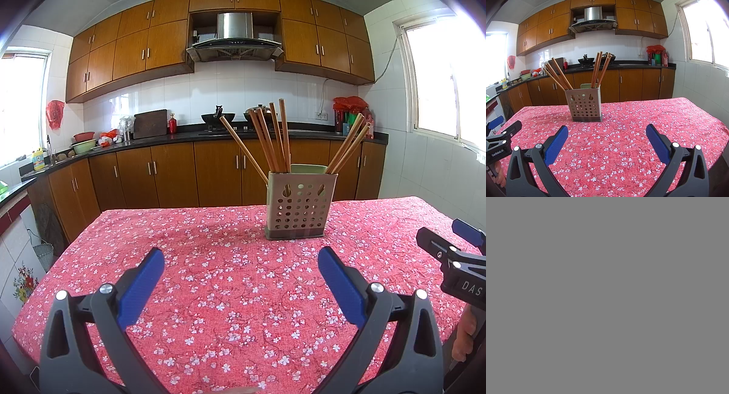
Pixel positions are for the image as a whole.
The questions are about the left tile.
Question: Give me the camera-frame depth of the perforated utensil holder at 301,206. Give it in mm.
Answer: Maybe 342mm.

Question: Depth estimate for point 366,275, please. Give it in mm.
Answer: Somewhere near 248mm.

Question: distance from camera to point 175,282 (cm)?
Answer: 25.8cm from the camera.

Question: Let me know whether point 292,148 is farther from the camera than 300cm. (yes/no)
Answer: No.

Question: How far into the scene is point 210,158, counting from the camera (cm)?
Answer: Maybe 146.4cm.

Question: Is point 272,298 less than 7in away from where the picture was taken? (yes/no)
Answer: No.

